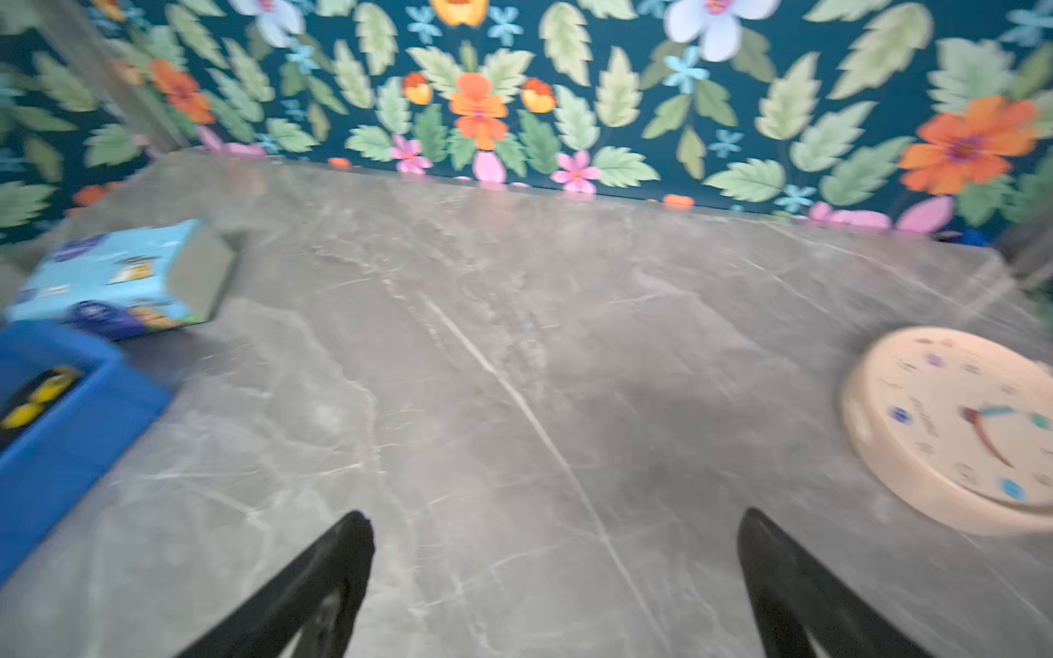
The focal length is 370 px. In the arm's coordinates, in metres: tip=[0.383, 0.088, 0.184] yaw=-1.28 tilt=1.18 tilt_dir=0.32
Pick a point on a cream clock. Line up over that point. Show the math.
Cream clock: at (949, 403)
Spot straight below the gripper: (567, 602)
Offset right in the image ≈ 0.257 m
Offset up in the image ≈ 0.093 m
Image right, in the arm's axes = (cos(yaw), sin(yaw)) = (cos(-1.28), sin(-1.28)) = (0.287, -0.958)
Image up, in the arm's axes = (-sin(yaw), cos(yaw)) = (0.958, 0.287)
Move = offset right × image right + offset up × image up = 0.257 × (0.287, -0.958) + 0.093 × (0.958, 0.287) = (0.163, -0.220) m
New position = tip + move = (0.383, 0.088) + (0.163, -0.220) = (0.546, -0.132) m
Distance to move = √(0.163² + (-0.220)²) = 0.274 m
Already lined up (within 0.02 m)? 0.274 ≥ 0.02, so no
